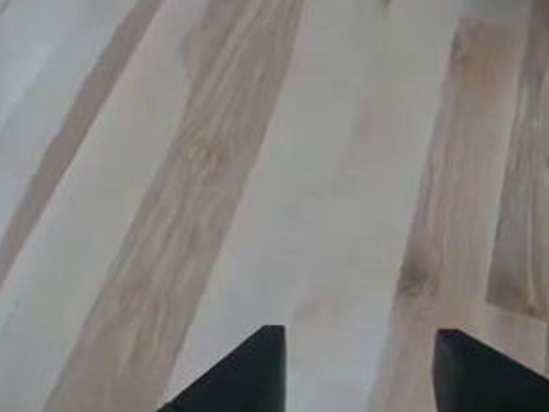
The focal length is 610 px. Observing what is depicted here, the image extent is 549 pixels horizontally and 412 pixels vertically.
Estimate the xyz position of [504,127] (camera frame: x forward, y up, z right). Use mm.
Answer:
(343, 44, 131)

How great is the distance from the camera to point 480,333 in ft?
0.920

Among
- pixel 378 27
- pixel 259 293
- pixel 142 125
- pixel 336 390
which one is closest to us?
pixel 336 390

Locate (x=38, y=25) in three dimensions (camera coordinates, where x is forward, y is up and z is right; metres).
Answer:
(0.371, 0.104, -0.136)

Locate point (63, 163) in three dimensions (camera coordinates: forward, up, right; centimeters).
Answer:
(32.3, 2.1, -10.8)

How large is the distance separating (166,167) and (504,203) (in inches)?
7.00

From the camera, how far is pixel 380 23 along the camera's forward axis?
1.249 feet

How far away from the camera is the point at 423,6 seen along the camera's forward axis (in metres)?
0.390

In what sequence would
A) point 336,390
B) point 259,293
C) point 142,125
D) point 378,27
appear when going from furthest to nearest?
1. point 378,27
2. point 142,125
3. point 259,293
4. point 336,390

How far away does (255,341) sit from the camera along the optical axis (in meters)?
0.099

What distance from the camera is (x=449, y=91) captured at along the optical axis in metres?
0.355

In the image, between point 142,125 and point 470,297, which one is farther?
point 142,125

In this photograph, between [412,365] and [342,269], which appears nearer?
[412,365]

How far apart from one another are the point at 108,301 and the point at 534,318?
7.95 inches

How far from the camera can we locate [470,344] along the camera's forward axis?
9.5 centimetres

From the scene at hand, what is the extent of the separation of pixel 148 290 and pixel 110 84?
127 millimetres

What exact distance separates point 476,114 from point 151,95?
0.600 feet

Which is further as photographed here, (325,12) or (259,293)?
(325,12)

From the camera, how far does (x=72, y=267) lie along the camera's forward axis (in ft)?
0.962

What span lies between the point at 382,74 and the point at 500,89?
7.1 centimetres

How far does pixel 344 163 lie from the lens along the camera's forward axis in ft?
1.075

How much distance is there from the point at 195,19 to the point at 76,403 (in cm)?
23.0

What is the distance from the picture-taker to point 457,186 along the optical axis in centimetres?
32.2
